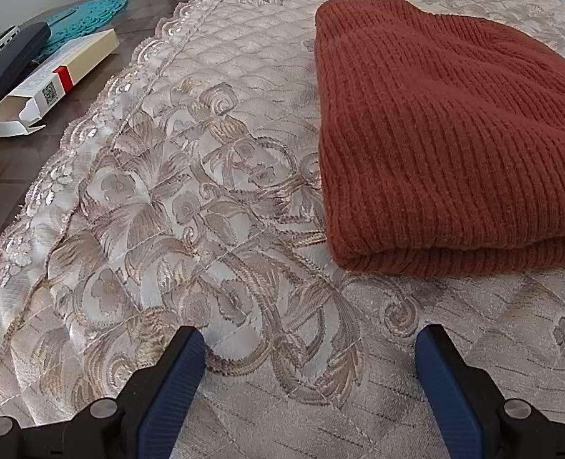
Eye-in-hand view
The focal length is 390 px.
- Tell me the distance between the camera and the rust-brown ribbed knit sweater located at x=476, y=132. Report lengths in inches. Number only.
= 4.4
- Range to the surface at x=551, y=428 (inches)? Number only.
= 2.3
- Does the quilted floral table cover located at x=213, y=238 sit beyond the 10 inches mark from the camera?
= No.
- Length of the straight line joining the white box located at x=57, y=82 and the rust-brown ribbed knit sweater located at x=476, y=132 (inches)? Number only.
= 10.8
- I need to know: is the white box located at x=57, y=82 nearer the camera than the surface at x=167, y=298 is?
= No.
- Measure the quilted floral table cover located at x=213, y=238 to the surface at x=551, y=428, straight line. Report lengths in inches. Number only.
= 5.0
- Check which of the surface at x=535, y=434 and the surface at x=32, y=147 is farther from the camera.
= surface at x=32, y=147
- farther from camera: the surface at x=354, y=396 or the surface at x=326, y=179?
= surface at x=326, y=179
